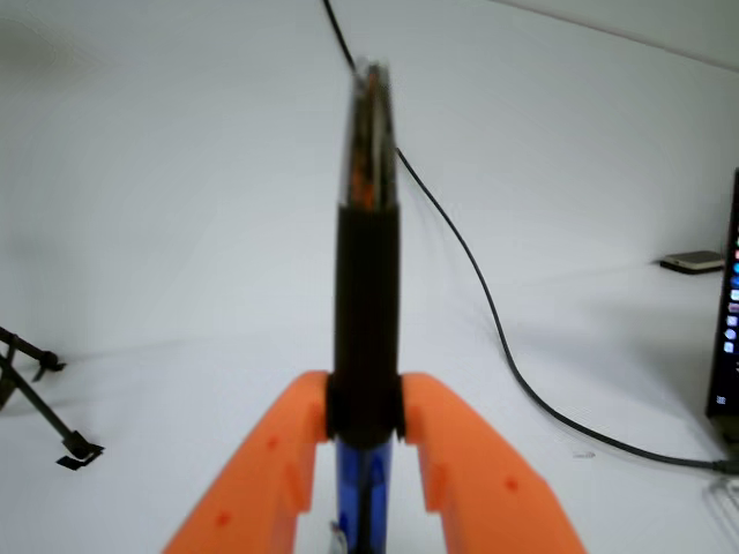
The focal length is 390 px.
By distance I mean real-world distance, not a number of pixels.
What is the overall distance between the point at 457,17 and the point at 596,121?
1.014 ft

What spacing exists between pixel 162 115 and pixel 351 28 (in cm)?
22.7

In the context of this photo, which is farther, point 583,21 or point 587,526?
point 583,21

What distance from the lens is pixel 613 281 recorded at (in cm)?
73.5

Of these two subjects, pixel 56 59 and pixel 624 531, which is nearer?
pixel 624 531

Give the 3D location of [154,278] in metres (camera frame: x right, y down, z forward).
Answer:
(-0.250, -0.006, 0.433)

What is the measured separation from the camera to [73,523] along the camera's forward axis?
24.6 cm

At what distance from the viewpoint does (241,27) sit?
0.400 meters

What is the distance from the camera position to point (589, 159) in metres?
0.673

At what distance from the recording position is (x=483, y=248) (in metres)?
0.629

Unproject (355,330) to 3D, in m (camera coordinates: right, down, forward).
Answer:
(-0.006, 0.011, 0.090)

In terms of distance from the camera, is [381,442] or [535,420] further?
[535,420]

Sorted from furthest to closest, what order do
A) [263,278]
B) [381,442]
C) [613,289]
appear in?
[613,289]
[263,278]
[381,442]

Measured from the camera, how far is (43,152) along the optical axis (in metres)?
0.359

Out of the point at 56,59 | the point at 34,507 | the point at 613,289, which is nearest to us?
the point at 34,507

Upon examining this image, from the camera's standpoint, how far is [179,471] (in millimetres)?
289

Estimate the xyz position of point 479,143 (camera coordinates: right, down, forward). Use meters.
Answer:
(0.140, -0.202, 0.567)

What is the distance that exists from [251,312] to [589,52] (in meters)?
0.631

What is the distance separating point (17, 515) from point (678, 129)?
41.28 inches

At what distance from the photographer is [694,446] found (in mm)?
331

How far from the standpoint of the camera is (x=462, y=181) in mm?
573

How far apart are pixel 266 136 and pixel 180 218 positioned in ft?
0.426

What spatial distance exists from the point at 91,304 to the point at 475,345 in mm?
430
